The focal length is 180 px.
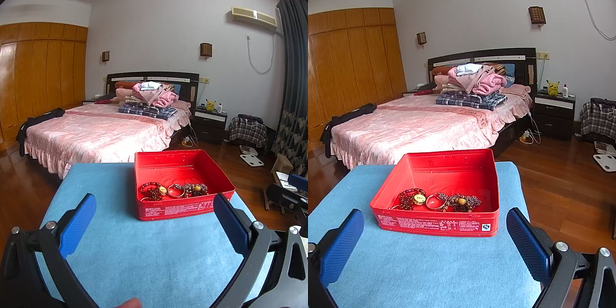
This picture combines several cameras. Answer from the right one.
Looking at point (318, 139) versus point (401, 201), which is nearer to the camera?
point (401, 201)

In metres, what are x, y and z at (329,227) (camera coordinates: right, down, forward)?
(-0.318, 0.182, 0.319)

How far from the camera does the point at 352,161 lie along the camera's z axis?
111.6 cm

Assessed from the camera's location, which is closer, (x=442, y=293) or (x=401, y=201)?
(x=442, y=293)

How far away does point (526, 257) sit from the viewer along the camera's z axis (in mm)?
81

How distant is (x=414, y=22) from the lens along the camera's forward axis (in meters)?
2.73

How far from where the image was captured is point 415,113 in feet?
4.65

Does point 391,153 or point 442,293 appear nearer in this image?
point 442,293

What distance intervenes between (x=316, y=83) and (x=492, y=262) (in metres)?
3.40

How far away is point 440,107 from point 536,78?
4.537ft

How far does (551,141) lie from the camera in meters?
1.82

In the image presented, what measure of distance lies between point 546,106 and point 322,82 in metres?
3.39

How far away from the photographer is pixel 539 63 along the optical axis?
1935 millimetres

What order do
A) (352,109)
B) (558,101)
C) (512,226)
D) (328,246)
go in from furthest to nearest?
(352,109) > (558,101) > (512,226) > (328,246)

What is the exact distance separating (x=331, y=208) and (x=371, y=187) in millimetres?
137

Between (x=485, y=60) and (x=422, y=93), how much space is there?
104.7cm

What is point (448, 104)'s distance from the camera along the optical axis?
1.56 m

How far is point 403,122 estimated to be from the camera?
3.967ft

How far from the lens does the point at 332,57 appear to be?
7.168 ft

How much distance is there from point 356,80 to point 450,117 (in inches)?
104.39

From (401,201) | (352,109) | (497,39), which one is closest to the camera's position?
(401,201)

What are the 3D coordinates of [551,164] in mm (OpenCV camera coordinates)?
(795, 82, 1420)

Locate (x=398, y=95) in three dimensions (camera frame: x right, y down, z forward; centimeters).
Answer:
(-134.8, -131.2, 358.2)
